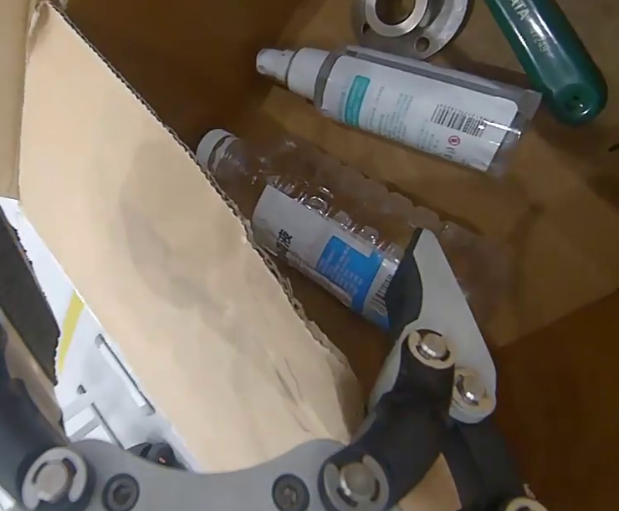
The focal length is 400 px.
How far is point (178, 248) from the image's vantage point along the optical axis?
0.116 metres

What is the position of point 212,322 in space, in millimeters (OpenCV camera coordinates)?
(-29, 20, 120)

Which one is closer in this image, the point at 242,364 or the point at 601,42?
the point at 242,364

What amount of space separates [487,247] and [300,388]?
0.480 feet

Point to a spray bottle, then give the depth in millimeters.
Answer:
(402, 101), 188 millimeters

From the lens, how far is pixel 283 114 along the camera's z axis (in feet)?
0.808

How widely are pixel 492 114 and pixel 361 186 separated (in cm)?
6.9

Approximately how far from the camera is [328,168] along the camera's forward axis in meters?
0.230

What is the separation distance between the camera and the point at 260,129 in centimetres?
25.2

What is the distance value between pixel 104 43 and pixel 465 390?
17.3 centimetres

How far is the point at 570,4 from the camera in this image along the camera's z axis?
0.178m

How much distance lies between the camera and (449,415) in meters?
0.092

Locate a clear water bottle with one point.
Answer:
(314,237)

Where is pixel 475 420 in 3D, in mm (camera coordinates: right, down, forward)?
(32, 33, 91)

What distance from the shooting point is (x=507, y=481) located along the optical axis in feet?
0.275

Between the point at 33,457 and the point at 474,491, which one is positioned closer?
the point at 33,457

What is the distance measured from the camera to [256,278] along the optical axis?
3.97 inches

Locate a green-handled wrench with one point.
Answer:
[527,20]

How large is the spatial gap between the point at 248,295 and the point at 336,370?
0.091ft

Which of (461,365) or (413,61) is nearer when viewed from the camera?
(461,365)
